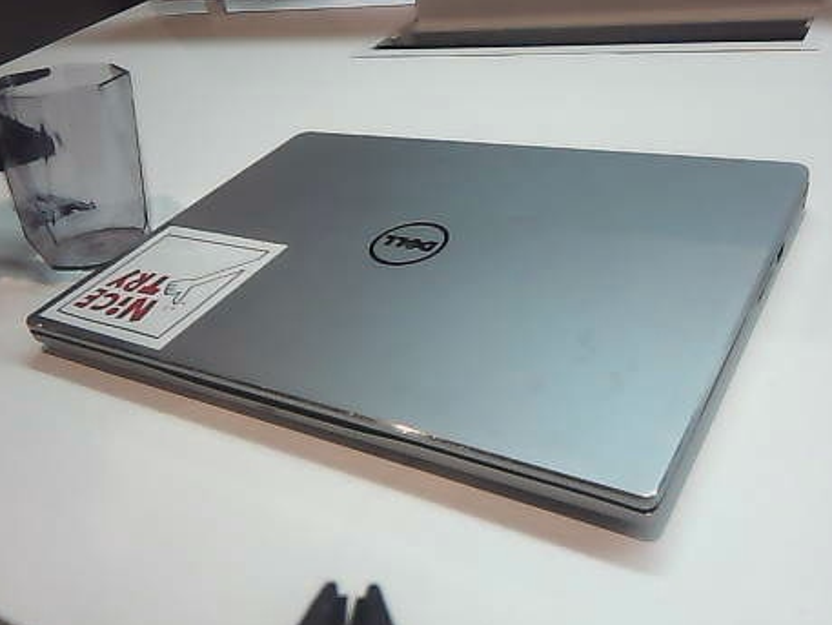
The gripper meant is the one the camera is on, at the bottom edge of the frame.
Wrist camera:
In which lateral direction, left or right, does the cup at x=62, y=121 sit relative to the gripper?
left
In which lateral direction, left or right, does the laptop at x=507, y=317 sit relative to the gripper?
right
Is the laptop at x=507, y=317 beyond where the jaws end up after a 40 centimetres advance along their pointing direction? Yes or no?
No.
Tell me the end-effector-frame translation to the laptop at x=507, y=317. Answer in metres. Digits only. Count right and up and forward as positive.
[0.036, -0.104, 0.225]
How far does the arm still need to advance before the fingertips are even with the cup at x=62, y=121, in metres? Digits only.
0.369
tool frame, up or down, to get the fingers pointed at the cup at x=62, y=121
down
